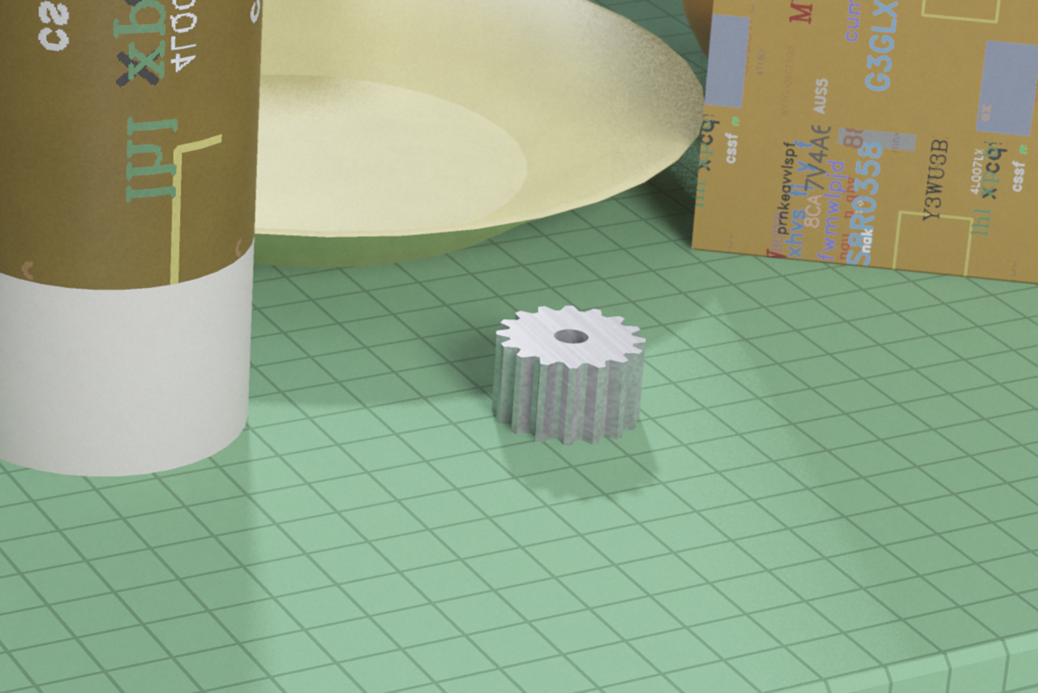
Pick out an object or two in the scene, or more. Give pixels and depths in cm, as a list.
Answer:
- gear [568,375]: 75.3 cm

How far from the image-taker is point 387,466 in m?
0.74

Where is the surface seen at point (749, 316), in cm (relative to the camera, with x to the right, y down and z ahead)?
(5.1, -0.7, 82.3)

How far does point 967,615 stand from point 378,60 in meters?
0.29

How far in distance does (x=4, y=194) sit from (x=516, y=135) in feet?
0.69

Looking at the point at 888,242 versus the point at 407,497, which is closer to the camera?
the point at 407,497

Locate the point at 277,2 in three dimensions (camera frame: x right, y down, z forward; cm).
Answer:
(-6.1, -8.7, 94.4)

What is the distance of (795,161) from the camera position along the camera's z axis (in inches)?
33.15

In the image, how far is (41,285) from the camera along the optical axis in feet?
2.35

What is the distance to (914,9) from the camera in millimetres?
824

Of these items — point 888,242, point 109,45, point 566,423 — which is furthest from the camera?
point 888,242

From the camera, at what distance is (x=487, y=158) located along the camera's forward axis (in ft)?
2.91

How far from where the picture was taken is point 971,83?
0.83m

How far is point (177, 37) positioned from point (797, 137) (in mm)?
189

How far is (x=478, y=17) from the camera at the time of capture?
938 mm

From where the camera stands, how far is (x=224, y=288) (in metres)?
0.73

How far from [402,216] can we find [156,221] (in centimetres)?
14.4

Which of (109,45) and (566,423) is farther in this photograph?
(566,423)
